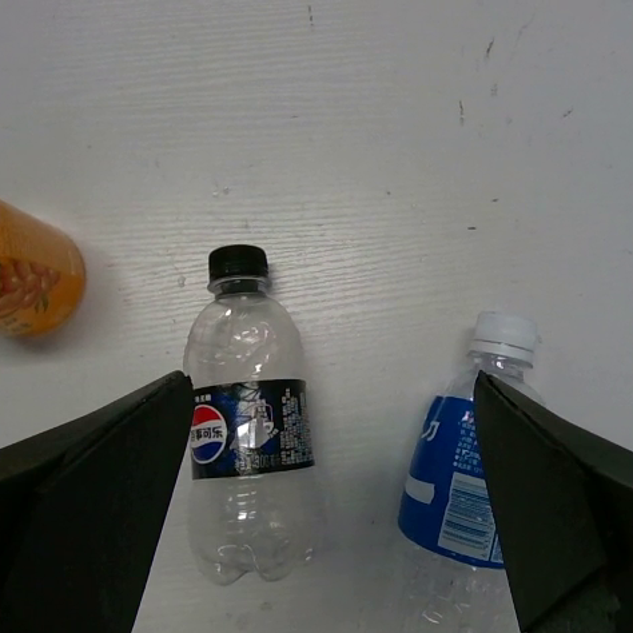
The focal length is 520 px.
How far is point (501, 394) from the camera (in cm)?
12.5
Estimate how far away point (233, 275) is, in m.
0.259
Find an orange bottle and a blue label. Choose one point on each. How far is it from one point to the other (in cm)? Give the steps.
Orange bottle: pixel (4, 274), depth: about 21.5 cm
Blue label: pixel (444, 514), depth: about 23.0 cm
Difference in the image plane: about 21.2 cm
Depth difference = 23.0 - 21.5 = 1.5 cm
Straight-line distance = sqrt(difference in the image plane^2 + depth difference^2) = sqrt(21.2^2 + 1.5^2) = 21.3 cm
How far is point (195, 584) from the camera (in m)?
0.276
